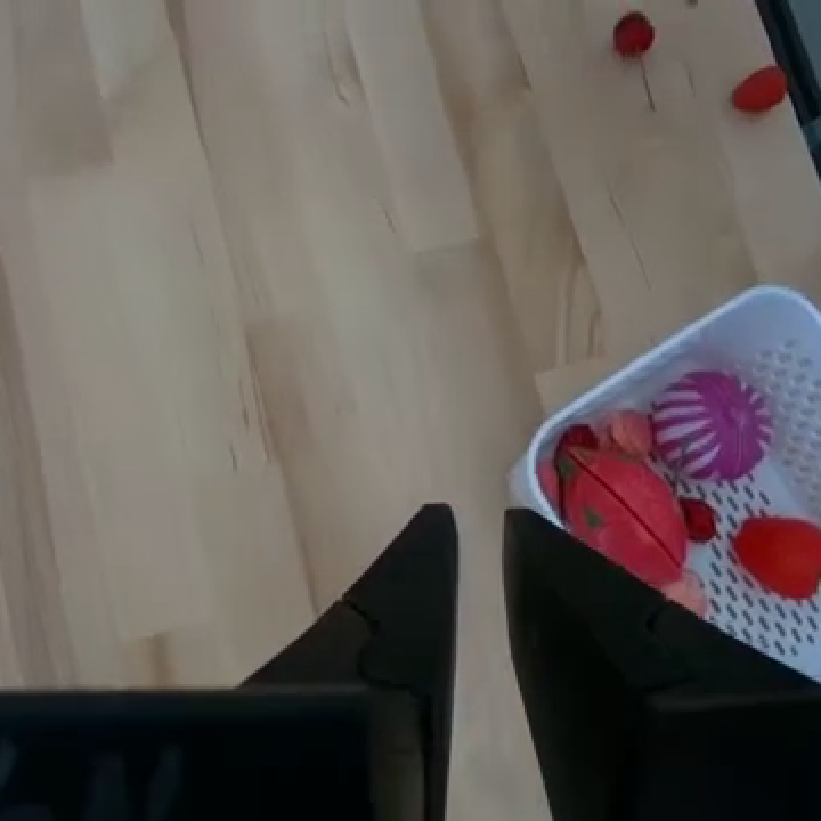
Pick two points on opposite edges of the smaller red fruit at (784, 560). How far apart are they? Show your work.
Physical span: about 3.6 cm
Edges: (773, 588), (802, 521)
Span in the image = sqrt((802 - 773)^2 + (588 - 521)^2) = 73 px
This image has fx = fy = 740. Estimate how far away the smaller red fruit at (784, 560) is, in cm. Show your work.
Distance from the camera = focal length * physical span / span in the image = 740 * 3.6 / 73 = 36.5 cm
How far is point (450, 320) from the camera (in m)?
0.391
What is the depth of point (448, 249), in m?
0.398
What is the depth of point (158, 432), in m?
0.368
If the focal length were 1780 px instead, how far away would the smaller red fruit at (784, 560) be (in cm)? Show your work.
Distance from the camera = focal length * physical span / span in the image = 1780 * 3.6 / 73 = 87.8 cm
